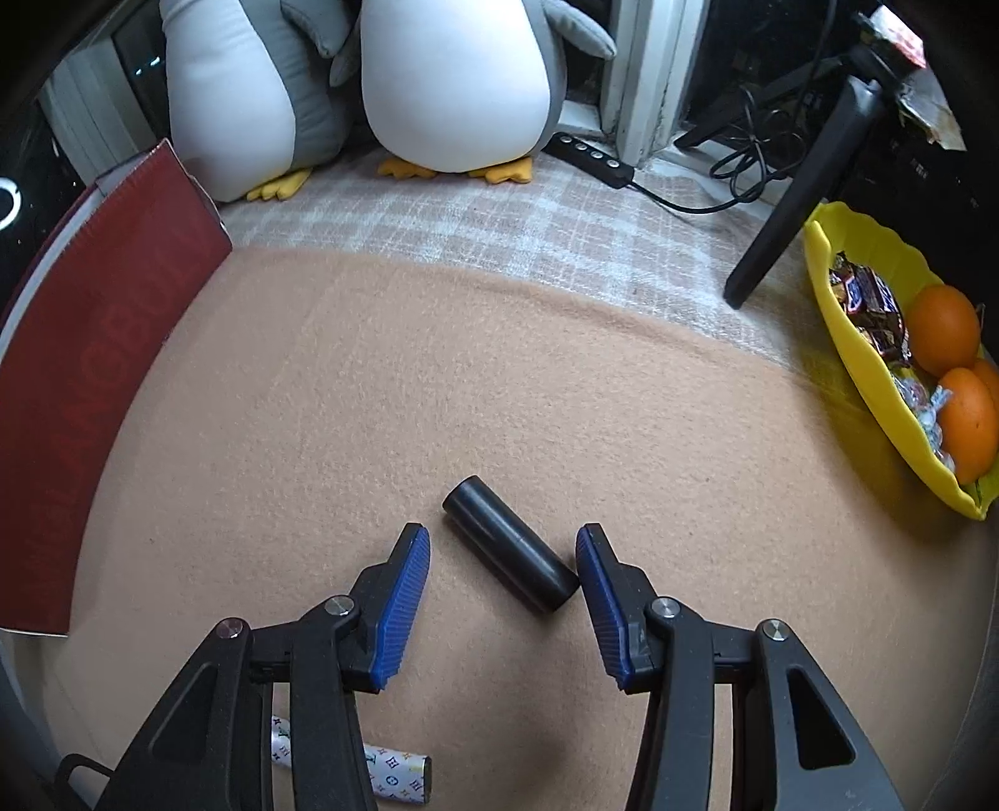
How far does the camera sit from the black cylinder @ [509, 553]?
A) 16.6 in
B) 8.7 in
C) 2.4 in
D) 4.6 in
D)
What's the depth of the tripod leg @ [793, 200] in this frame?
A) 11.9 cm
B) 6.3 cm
A)
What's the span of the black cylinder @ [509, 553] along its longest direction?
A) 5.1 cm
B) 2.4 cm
A)
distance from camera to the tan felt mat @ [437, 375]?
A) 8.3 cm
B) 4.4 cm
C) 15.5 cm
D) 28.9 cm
C)
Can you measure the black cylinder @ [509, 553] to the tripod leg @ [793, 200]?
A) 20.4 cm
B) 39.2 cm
A)
